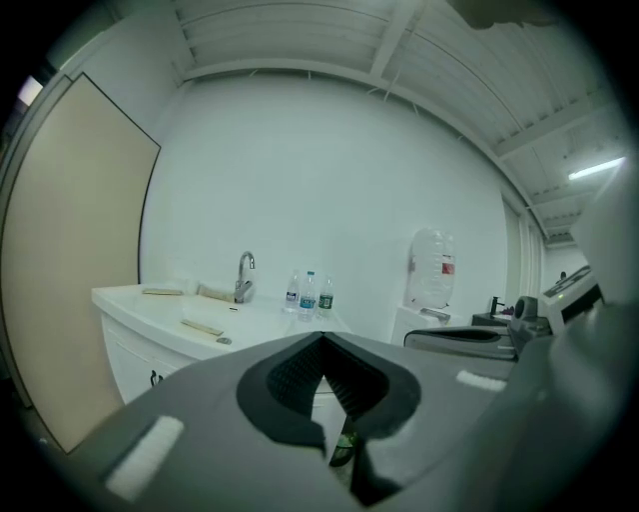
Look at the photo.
Q: Is the surface at (357, 308) further away from the camera than the surface at (433, 347)?
A: yes
Q: How far away from the viewer does the surface at (250, 236) sit? (Unit: cm)
A: In camera coordinates, the surface at (250, 236) has a depth of 76.2cm.
Q: Depth of the surface at (261, 212) from the viewer? (Unit: cm)
A: Measured from the camera, the surface at (261, 212) is 77.4cm away.
Q: How far away from the viewer does the surface at (336, 301) sit? (Unit: cm)
A: The distance from the camera to the surface at (336, 301) is 80.6cm.
